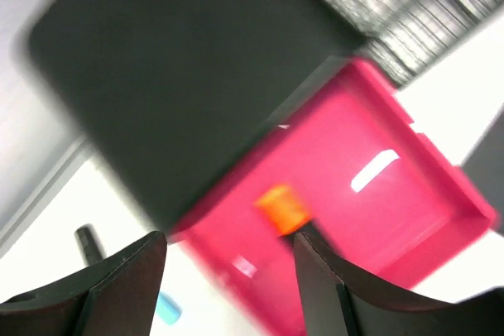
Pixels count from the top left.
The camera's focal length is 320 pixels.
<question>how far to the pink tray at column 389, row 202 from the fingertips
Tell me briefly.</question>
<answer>Approximately 146 mm.</answer>
